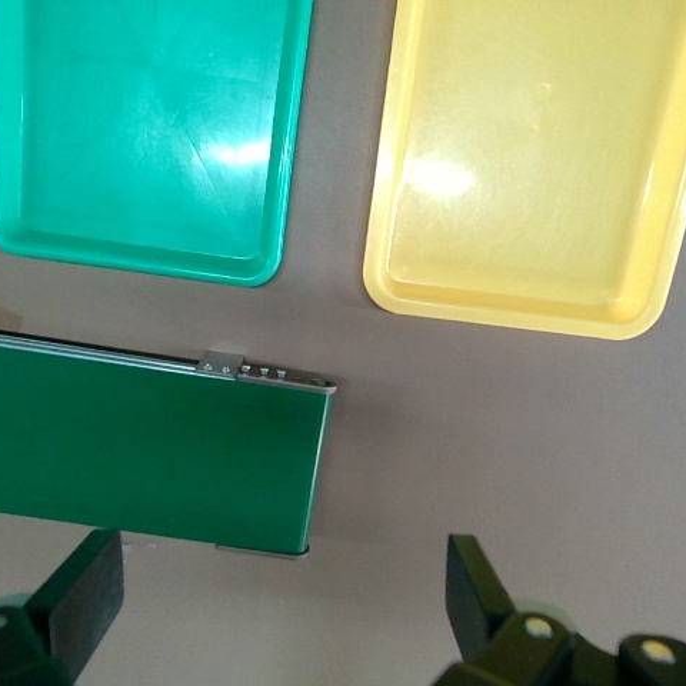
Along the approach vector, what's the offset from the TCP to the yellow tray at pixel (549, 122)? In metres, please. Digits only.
0.327
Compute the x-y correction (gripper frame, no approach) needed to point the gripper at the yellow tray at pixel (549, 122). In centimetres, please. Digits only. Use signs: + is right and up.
[20.3, 21.3]
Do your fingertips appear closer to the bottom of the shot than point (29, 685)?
no
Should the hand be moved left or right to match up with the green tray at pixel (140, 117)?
left
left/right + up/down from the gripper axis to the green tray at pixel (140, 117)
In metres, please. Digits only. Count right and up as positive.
[-0.143, 0.216]
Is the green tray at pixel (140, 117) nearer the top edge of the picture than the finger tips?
yes
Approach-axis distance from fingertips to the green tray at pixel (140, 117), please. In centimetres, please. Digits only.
32.9
